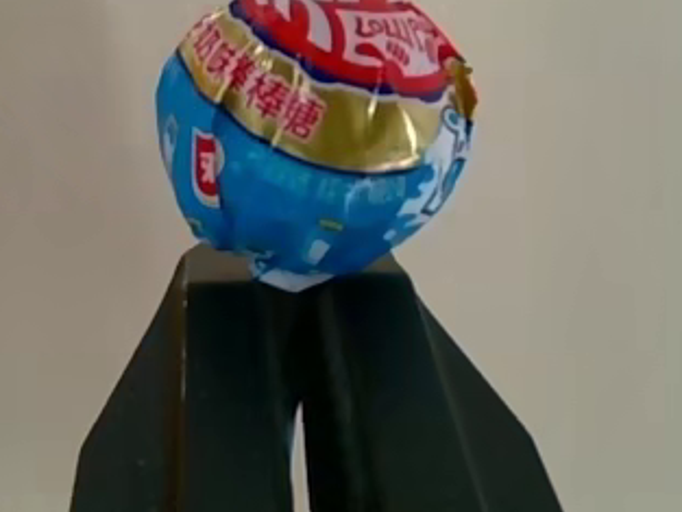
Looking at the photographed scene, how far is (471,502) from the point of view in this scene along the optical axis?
6.5cm

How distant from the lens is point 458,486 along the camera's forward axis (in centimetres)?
6.6

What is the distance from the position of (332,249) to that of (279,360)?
1.0 cm

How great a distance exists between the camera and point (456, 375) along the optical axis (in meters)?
0.074

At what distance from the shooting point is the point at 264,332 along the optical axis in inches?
2.91

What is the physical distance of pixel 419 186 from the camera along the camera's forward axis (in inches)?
2.88

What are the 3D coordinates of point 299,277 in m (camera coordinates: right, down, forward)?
(-0.004, 0.002, 0.078)

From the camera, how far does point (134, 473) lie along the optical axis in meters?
0.064

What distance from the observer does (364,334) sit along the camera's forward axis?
75 millimetres

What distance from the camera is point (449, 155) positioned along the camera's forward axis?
0.247ft

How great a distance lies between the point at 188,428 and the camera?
65mm

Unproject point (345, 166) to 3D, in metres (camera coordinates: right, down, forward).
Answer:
(0.000, -0.007, 0.070)

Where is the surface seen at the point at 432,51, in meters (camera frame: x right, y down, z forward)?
(0.008, -0.018, 0.077)
